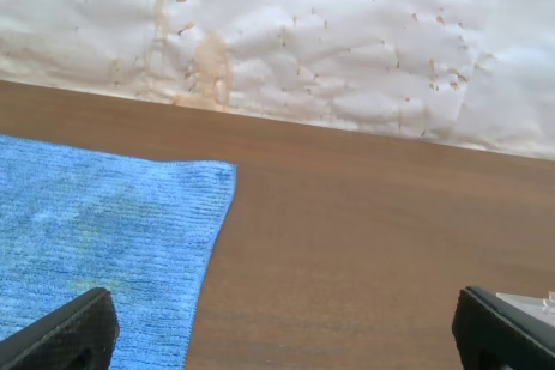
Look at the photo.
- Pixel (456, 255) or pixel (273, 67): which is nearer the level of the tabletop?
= pixel (456, 255)
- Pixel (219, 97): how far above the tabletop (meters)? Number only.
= 0.018
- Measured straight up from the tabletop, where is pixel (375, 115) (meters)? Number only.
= 0.027
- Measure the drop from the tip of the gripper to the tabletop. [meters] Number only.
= 0.165
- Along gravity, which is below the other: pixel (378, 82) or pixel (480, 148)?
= pixel (480, 148)
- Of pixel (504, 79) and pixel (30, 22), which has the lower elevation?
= pixel (30, 22)
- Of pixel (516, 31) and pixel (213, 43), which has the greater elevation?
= pixel (516, 31)
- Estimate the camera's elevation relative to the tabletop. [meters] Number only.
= 0.245
